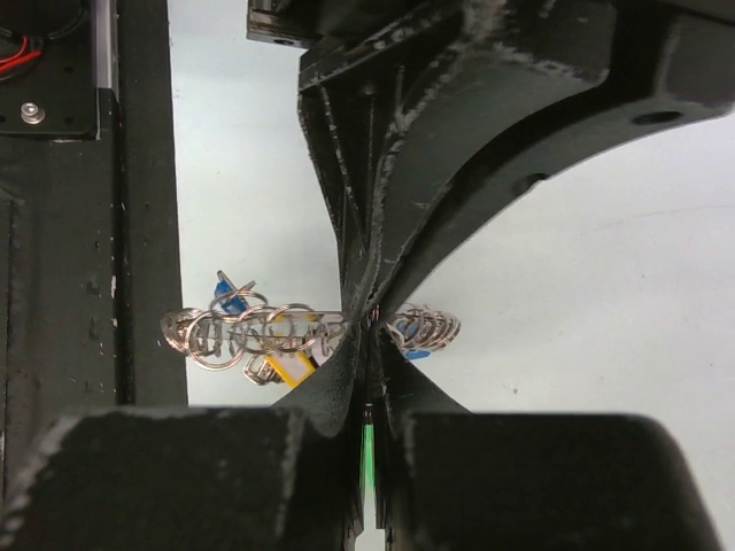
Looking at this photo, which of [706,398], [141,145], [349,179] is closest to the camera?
[349,179]

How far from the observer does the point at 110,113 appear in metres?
0.33

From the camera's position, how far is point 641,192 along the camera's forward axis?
1.485 feet

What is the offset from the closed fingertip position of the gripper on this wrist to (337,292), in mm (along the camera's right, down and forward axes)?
(-26, -6, 198)

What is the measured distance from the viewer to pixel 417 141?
3.57 inches

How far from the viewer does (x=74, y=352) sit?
0.951 ft

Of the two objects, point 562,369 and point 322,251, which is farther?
point 562,369

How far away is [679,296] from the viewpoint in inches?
17.15

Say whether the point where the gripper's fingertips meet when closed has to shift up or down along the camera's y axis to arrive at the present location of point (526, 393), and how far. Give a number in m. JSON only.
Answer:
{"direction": "down", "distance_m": 0.078}

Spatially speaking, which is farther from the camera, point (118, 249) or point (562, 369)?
point (562, 369)

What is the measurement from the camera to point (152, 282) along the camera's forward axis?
31.6cm

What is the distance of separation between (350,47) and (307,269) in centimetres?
25.5

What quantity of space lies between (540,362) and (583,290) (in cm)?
8.3

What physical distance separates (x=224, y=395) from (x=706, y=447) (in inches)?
16.71

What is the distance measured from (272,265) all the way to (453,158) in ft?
0.84

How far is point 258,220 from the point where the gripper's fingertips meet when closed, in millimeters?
220

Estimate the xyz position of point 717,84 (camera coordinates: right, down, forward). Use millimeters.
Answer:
(60, -34, 77)

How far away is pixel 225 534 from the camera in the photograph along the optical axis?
0.096 feet

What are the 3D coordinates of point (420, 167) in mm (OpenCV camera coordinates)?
(11, -25, 100)

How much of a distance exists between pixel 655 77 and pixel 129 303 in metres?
0.32

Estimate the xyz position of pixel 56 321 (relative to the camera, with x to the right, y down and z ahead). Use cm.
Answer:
(-20.7, 2.9, 29.0)

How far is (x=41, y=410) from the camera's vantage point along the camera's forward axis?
0.28 metres

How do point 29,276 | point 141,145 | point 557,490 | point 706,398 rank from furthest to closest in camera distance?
1. point 706,398
2. point 141,145
3. point 29,276
4. point 557,490

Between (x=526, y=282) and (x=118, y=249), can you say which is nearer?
(x=118, y=249)

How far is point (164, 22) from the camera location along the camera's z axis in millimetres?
363

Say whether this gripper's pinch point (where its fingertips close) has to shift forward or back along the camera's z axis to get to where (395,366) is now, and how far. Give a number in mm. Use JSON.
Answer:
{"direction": "back", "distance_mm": 49}

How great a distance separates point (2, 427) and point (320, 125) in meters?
0.28
